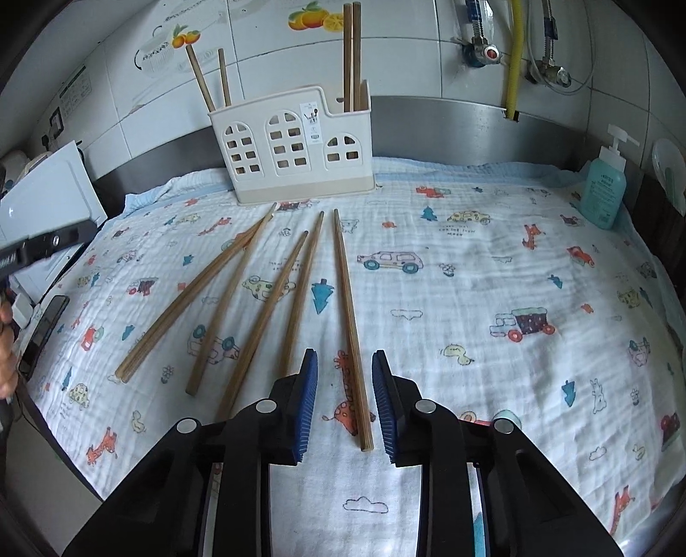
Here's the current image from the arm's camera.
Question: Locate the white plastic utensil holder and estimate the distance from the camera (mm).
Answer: 296,146, 269 millimetres

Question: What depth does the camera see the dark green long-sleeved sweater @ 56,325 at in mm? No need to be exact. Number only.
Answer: Not visible

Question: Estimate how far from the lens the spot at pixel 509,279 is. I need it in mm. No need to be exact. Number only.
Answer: 191

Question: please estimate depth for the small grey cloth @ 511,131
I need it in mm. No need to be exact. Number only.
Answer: Not visible

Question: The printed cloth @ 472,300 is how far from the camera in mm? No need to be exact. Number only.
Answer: 182

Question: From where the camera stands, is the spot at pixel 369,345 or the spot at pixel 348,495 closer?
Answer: spot at pixel 348,495

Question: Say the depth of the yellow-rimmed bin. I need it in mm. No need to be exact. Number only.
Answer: No yellow-rimmed bin visible

